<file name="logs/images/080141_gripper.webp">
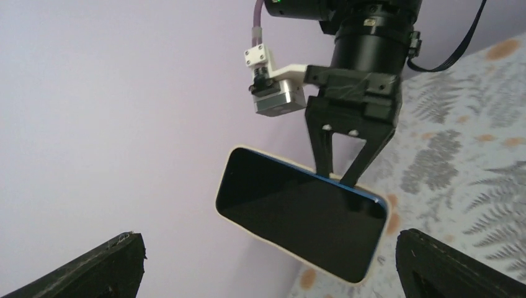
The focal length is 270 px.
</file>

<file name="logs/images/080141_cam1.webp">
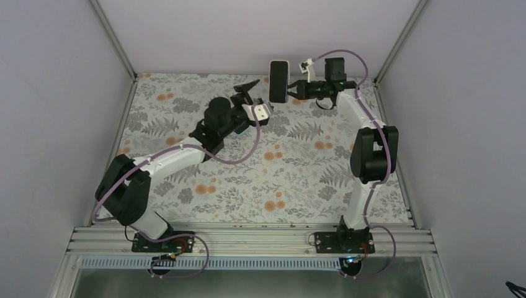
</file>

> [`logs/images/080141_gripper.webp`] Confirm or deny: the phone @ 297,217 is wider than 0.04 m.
yes
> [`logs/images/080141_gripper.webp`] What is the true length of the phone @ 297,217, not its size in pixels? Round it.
It comes to about 0.14 m.
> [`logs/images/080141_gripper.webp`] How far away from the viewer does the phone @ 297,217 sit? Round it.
The camera is 0.23 m from the phone @ 297,217.
